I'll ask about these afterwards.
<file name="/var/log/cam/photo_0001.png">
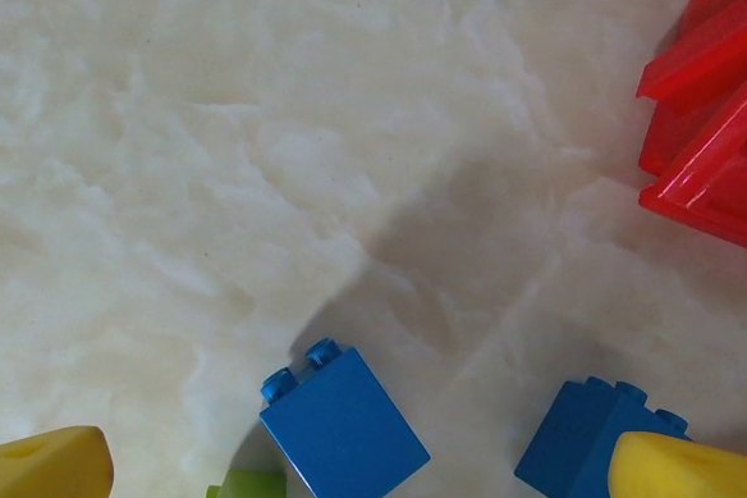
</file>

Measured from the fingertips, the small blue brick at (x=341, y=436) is 4.5 centimeters away.
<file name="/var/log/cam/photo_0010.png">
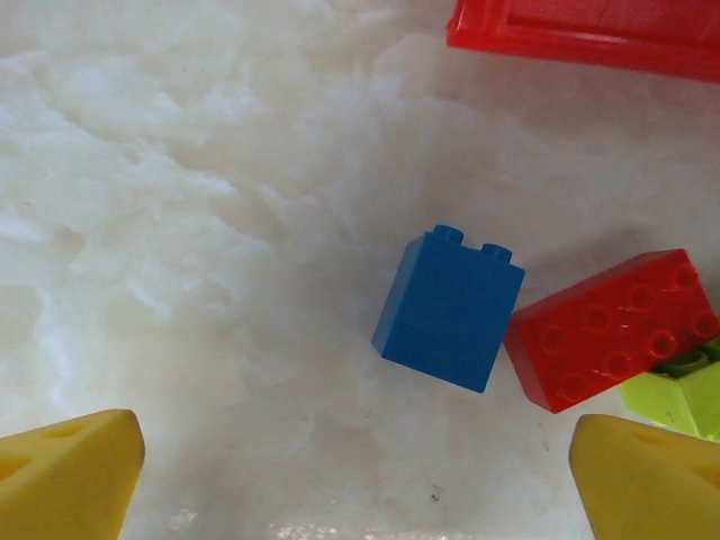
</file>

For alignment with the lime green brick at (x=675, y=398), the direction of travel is right.
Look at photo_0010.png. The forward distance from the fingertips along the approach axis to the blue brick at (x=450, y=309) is 4.1 centimeters.
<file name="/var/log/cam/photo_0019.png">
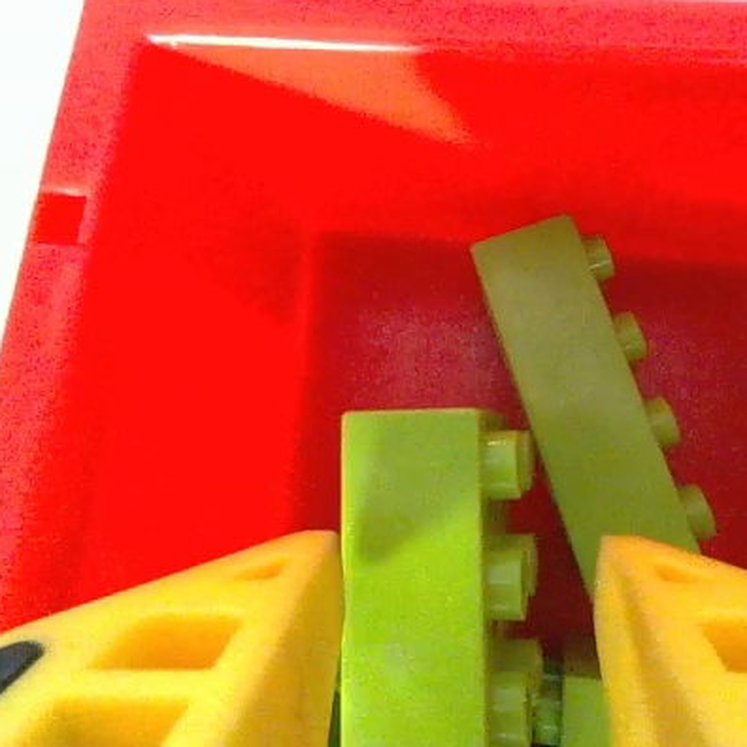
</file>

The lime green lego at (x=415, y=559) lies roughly 0.8 centimeters from the fingertips.
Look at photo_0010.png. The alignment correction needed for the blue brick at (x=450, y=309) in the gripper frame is 2.7 centimeters to the right and 0.7 centimeters up.
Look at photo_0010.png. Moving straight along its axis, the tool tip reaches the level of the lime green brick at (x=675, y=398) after 3.6 centimeters.
